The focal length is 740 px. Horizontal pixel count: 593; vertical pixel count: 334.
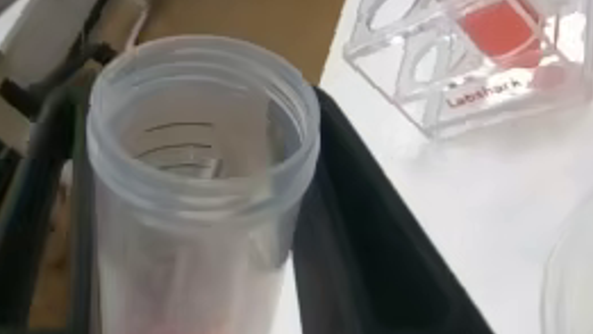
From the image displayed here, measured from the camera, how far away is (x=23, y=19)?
5.249ft

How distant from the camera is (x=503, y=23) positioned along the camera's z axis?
34.8cm

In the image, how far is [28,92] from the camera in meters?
3.287

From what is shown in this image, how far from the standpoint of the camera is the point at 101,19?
387.7 cm

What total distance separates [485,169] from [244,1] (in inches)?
93.56

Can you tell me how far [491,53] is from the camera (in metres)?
0.357

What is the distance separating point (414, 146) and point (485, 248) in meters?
0.086

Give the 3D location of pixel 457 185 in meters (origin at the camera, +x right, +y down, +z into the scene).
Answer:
(0.073, 0.008, 0.375)

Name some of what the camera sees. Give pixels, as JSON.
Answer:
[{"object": "tube", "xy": [194, 257]}]

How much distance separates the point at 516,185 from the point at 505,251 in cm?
3.3

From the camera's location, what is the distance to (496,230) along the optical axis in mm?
344

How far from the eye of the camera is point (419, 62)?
16.60 inches

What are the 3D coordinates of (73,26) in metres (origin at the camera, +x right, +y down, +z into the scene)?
(-1.207, -0.769, 3.842)

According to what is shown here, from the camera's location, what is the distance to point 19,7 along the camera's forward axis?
1662 mm
